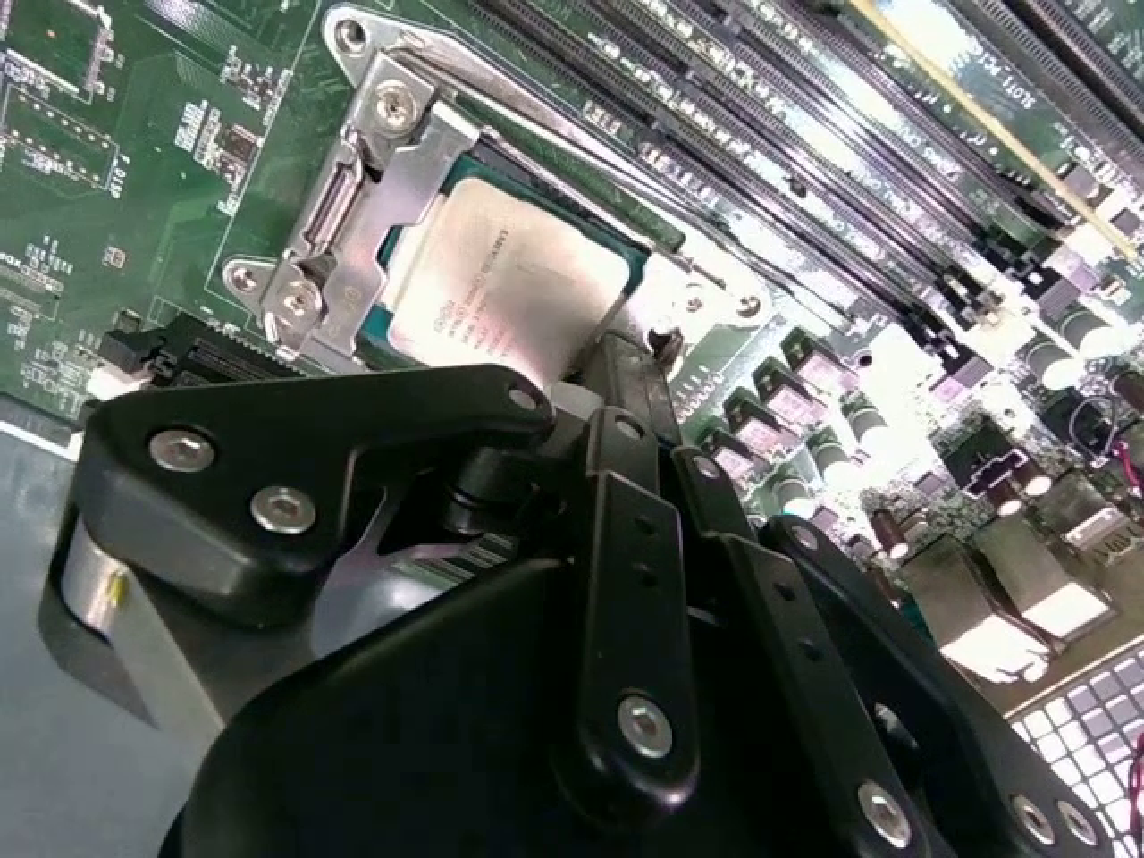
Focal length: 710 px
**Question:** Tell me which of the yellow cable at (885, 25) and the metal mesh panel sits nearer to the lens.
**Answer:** The yellow cable.

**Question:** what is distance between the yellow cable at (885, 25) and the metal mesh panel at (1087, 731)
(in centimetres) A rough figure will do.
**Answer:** 16 cm.

